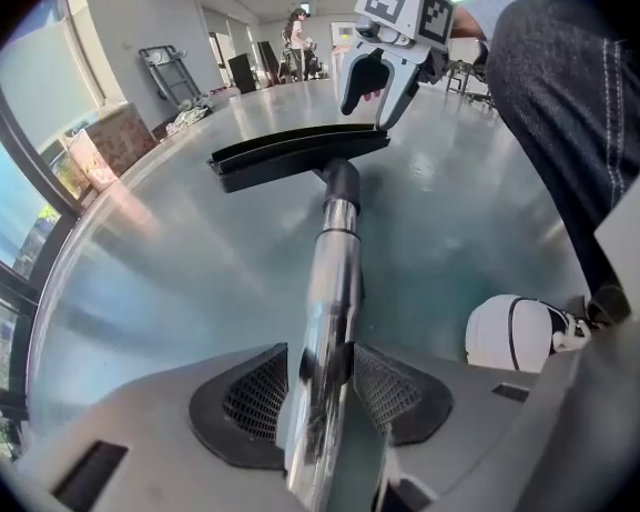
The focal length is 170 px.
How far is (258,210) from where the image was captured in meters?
0.23

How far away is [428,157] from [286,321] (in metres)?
0.37

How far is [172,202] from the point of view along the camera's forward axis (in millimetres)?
289

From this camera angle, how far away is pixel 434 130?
34.6 cm

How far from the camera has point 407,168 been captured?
254mm

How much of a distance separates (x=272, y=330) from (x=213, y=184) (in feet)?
1.02

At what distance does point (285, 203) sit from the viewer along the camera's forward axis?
0.23 metres

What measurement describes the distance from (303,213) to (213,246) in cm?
12.8

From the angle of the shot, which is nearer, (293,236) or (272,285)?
(272,285)

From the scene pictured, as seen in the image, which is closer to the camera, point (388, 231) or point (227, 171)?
point (227, 171)

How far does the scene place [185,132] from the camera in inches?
31.26

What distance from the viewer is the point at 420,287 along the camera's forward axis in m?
0.15

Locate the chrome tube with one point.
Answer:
(332, 302)

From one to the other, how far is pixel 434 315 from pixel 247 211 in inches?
10.35

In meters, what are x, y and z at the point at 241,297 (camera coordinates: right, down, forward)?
(-0.082, 0.042, 0.163)

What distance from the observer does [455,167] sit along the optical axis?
252mm

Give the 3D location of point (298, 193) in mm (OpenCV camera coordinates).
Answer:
(-31, -92, 240)

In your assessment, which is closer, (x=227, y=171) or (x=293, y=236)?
(x=227, y=171)
